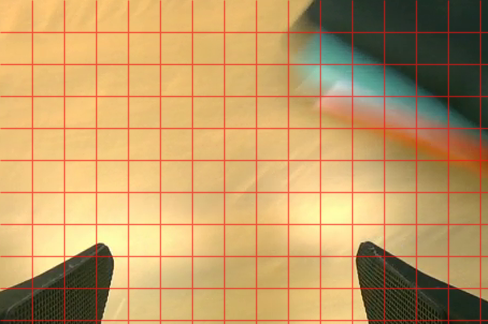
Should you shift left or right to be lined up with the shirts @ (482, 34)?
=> Right.
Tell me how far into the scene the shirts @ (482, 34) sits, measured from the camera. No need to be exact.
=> 26 centimeters.
